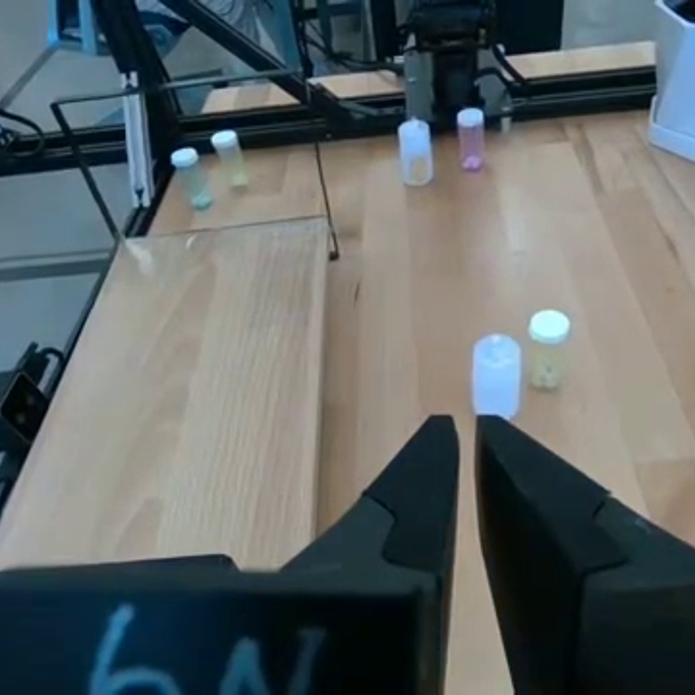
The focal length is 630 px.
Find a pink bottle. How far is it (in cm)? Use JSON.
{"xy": [470, 118], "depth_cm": 65.1}
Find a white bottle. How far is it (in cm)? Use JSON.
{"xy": [414, 128], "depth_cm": 64.4}
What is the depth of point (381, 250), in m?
0.611
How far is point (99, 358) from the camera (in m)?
0.476
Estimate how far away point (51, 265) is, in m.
2.152
